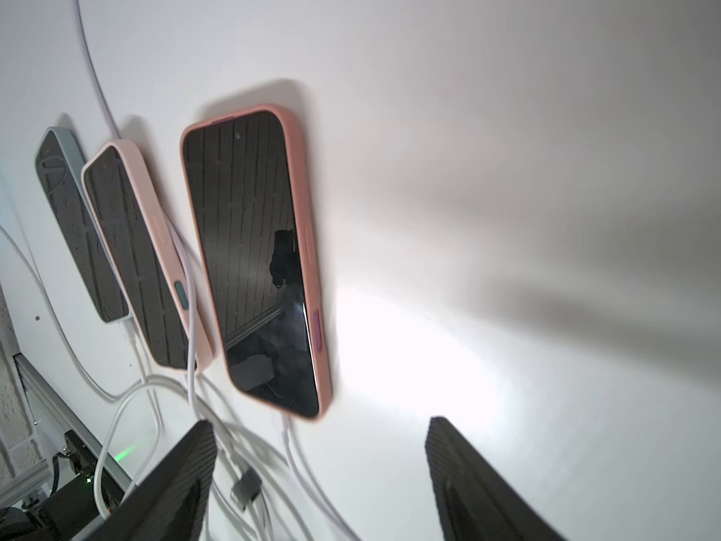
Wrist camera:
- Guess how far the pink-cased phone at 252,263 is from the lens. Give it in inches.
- About 5.8 in.
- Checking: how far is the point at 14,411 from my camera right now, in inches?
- About 21.1 in.
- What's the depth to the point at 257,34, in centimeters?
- About 12.3 cm.
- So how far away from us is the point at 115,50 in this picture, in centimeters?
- About 16.4 cm.
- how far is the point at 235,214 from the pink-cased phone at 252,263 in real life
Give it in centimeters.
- About 2.4 cm.
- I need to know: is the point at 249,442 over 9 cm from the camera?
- Yep.
